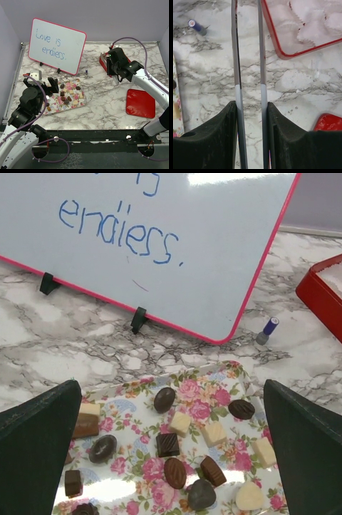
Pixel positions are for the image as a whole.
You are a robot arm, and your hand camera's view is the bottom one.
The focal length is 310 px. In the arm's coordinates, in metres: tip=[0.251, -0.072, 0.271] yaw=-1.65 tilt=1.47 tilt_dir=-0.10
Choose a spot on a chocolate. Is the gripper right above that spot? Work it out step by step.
Chocolate: pixel (174, 472)
Where the gripper would land: (139, 486)
Error right in the image ≈ 0.038 m
Error up in the image ≈ 0.014 m
Image right, in the arm's axes = (cos(yaw), sin(yaw)) = (cos(-1.65), sin(-1.65)) = (-0.079, -0.997)
Image up, in the arm's axes = (-sin(yaw), cos(yaw)) = (0.997, -0.079)
Move = error right · image right + error up · image up = 0.038 · (-0.079, -0.997) + 0.014 · (0.997, -0.079) = (0.011, -0.039) m
New position = tip + move = (0.251, -0.072) + (0.011, -0.039) = (0.262, -0.111) m
Distance to move = √(0.011² + (-0.039)²) = 0.041 m
Lined up (within 0.02 m)? 0.041 ≥ 0.02, so no
